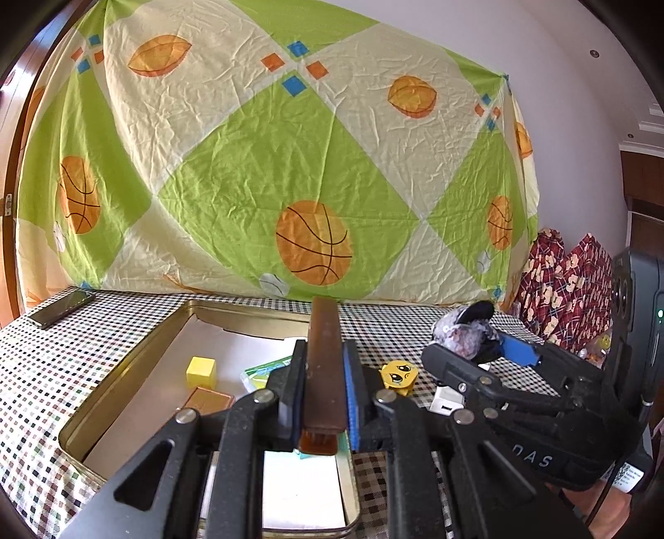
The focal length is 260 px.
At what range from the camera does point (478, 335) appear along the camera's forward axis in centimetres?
14.4

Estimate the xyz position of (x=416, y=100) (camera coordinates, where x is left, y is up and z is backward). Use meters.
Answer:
(-0.210, 0.417, -0.438)

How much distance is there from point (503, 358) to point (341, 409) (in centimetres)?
44.4

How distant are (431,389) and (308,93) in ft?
1.737

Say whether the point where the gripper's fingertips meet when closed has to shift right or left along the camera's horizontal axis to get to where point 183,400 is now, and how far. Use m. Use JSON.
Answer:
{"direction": "left", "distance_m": 0.134}

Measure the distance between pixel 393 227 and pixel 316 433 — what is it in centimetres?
48.2

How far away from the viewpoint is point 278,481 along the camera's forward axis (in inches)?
5.45

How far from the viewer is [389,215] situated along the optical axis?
49.6 cm

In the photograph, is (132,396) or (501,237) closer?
(132,396)

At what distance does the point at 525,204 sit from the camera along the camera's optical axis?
0.628m

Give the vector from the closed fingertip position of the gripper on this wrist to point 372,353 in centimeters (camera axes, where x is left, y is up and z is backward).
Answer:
(-7.2, -7.0, -23.4)

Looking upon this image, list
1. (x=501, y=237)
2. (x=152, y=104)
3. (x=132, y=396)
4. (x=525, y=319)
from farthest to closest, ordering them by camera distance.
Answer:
(x=525, y=319) > (x=501, y=237) > (x=152, y=104) > (x=132, y=396)

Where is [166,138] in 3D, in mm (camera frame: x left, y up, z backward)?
(280, 257, -330)

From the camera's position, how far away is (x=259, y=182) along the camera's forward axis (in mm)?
408

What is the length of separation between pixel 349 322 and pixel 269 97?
0.446 metres

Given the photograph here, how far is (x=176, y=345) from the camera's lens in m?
0.269

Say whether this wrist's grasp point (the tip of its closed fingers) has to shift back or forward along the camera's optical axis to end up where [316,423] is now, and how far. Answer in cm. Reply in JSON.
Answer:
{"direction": "back", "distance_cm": 5.4}

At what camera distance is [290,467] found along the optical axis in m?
0.155

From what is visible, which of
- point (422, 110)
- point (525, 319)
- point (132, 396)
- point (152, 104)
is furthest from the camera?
point (525, 319)

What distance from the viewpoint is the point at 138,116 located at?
0.294 meters

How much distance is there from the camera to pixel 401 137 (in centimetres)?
45.5

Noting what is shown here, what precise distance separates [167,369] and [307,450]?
0.738ft

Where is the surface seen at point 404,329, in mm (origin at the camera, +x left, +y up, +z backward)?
(-153, -88, -462)

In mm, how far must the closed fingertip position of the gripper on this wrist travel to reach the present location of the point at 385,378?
153

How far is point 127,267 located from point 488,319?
1.829ft

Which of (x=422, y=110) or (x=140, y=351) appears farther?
(x=422, y=110)

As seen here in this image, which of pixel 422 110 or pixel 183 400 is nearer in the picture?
pixel 183 400
